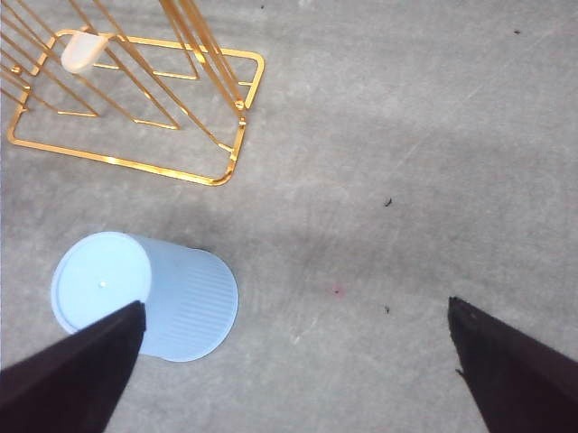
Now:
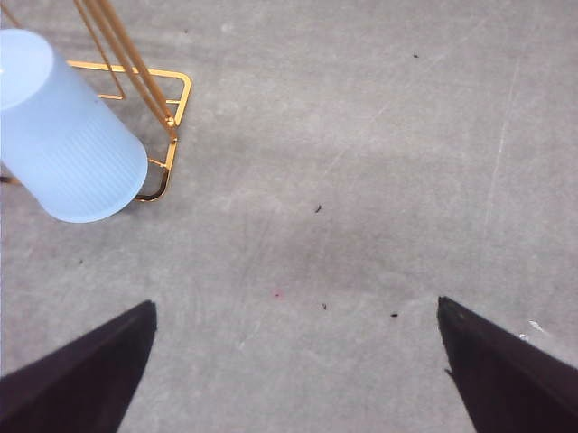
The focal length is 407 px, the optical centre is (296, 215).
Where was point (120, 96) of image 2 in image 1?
[194, 77]
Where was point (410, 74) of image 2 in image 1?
[509, 53]
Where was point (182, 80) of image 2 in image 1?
[255, 60]
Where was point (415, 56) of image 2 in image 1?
[517, 32]
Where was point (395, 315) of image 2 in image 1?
hidden
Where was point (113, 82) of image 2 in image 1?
[187, 61]
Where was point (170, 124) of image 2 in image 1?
[239, 107]
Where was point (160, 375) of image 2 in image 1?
[215, 360]
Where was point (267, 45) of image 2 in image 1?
[346, 20]
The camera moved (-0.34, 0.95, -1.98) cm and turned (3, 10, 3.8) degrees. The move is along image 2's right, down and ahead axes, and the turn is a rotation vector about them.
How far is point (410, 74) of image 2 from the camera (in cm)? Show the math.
Same point in image 1: (509, 53)
Lens distortion: small
With the camera's turn undone = (509, 53) rotated by (-3, -10, -3.8) degrees = (413, 77)
Shift in x = 413 - 410 = 3 px, too small to triangulate
Estimated depth ~ 38.6 cm
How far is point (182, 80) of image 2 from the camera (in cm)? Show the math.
Same point in image 1: (255, 60)
Lens distortion: small
With the camera's turn undone = (255, 60) rotated by (-3, -10, -3.8) degrees = (173, 84)
Shift in x = 173 - 182 = -9 px, too small to triangulate
Estimated depth ~ 38.5 cm
